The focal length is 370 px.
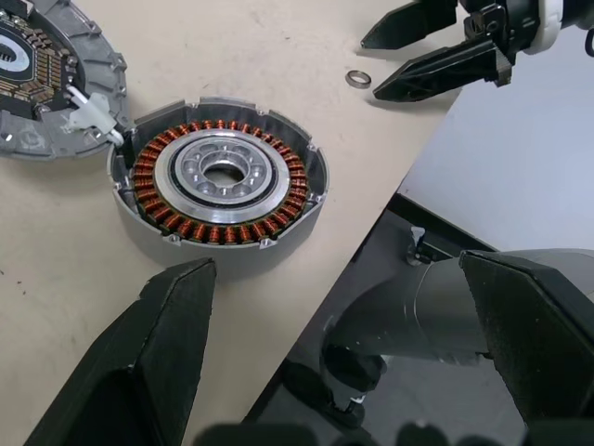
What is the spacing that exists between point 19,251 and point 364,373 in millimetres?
437

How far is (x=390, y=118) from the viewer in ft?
0.812

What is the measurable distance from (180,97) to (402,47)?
0.663 feet

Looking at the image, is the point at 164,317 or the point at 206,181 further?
the point at 206,181

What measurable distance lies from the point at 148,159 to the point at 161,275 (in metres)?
0.082

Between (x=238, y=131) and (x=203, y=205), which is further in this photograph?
(x=238, y=131)

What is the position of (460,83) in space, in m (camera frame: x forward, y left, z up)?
(0.236, -0.104, 0.092)

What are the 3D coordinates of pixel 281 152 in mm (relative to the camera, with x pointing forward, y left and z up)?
(169, 9, 33)

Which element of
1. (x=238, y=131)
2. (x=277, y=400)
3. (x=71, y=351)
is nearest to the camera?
(x=71, y=351)

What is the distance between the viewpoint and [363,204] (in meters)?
0.195

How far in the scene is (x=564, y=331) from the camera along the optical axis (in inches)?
2.53

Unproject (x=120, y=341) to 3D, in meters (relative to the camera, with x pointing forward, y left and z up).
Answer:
(0.063, 0.031, -0.020)

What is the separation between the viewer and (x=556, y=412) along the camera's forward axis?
0.214 ft

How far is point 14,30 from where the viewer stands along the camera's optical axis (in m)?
0.129

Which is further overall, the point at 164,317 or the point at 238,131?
the point at 238,131

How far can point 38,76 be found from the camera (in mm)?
128

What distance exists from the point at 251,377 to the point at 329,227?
81mm

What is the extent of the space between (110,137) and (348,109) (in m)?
0.154

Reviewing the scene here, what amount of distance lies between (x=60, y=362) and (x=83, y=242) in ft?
0.153

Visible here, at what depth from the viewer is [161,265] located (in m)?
0.144

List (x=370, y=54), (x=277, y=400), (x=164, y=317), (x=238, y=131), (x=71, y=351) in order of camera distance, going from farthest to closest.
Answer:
1. (x=277, y=400)
2. (x=370, y=54)
3. (x=238, y=131)
4. (x=71, y=351)
5. (x=164, y=317)

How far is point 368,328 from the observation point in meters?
0.428

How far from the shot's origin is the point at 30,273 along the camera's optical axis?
0.129 meters
